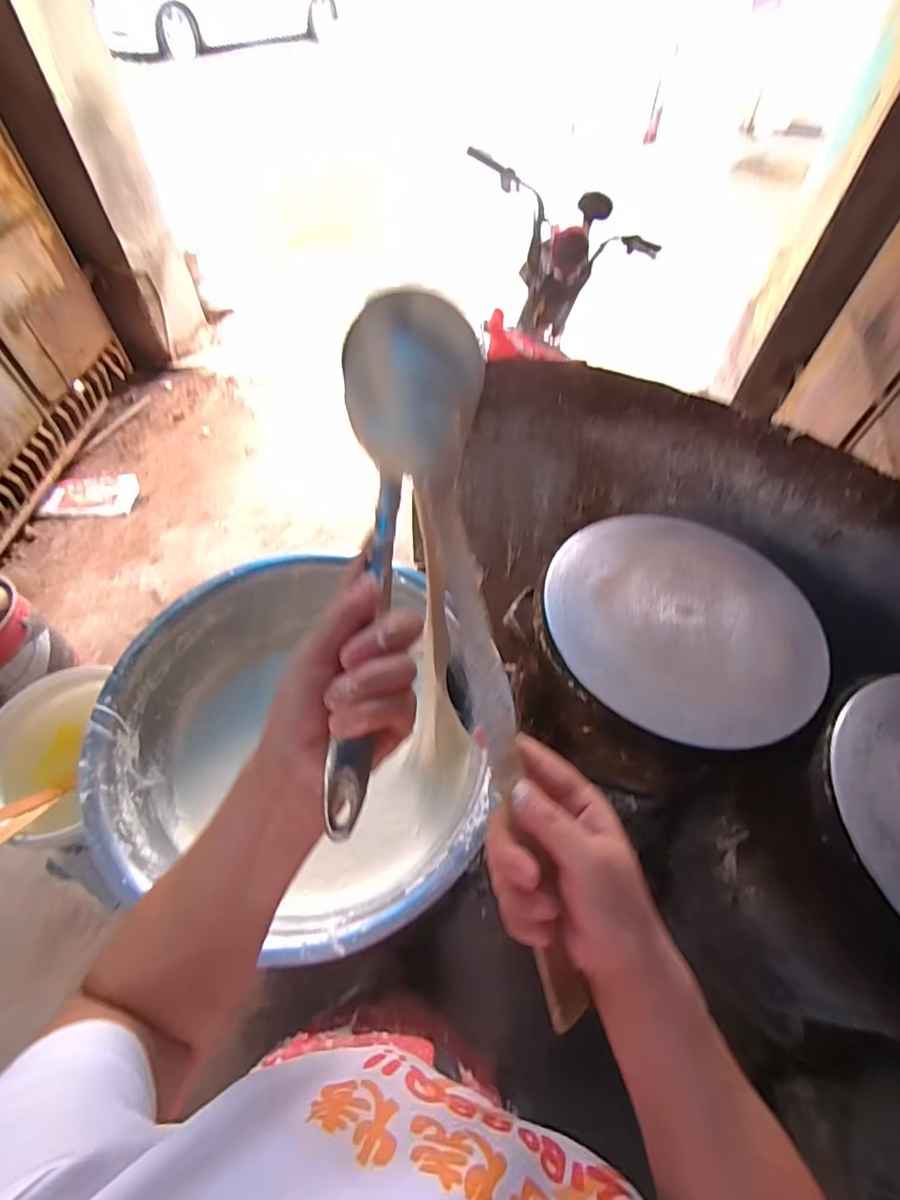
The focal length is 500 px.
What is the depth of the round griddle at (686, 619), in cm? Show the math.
Endpoints: (549, 633), (824, 633)
True size ≈ 38.7 cm
Apparent size = 824 - 549 = 275 px
Depth = focal length × true size / apparent size = 500 × 38.7 / 275 = 70.4 cm
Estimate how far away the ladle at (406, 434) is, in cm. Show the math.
Endpoints: (372, 298), (347, 838)
True size ≈ 32.5 cm
Apparent size = √((372 - 347)² + (838 - 298)²) = 541 px
Depth = focal length × true size / apparent size = 500 × 32.5 / 541 = 30.0 cm
